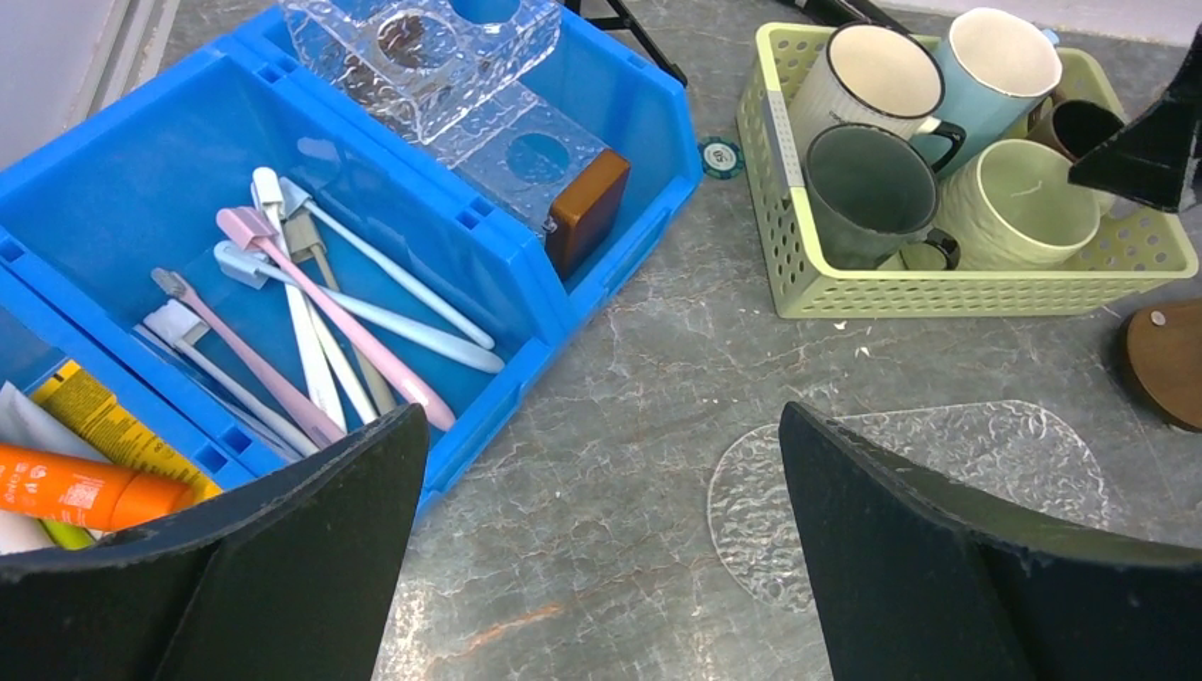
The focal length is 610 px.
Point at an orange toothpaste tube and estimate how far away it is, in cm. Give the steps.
Pixel: (107, 497)
Edges: (87, 526), (98, 463)
Apparent size = √((98 - 87)² + (526 - 463)²) = 64 px
Real size ≈ 2.8 cm
Distance = focal length × real size / apparent size = 610 × 2.8 / 64 = 26.7 cm
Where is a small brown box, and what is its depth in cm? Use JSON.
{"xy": [586, 205], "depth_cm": 35.9}
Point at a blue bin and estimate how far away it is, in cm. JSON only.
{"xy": [594, 78], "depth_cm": 38.6}
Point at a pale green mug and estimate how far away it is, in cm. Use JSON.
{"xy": [1024, 205], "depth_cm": 44.9}
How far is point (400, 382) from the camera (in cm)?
36.0
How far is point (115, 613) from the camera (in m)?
0.05
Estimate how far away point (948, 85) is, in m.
0.42
